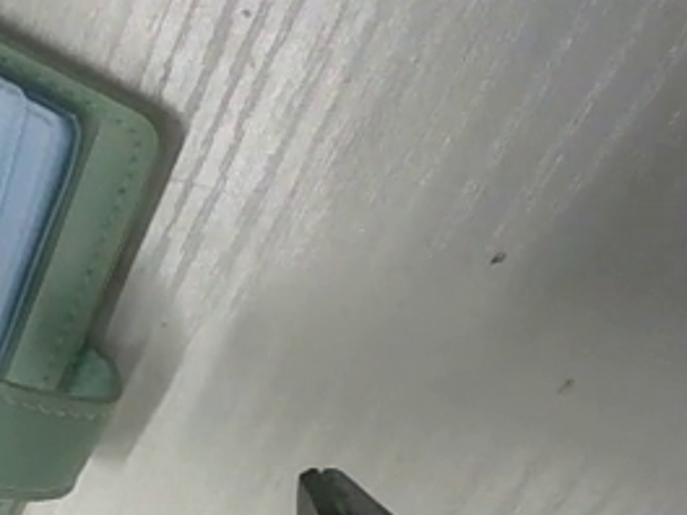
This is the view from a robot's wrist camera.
* **distance from camera to the spot at pixel (201, 27):** 17 centimeters
* **the spot at pixel (657, 152) depth value:** 16 centimeters
* **the spot at pixel (186, 287) depth from viewpoint:** 18 centimeters
* **the spot at pixel (490, 172) depth (from camera):** 16 centimeters
* **distance camera to the spot at pixel (480, 360):** 17 centimeters
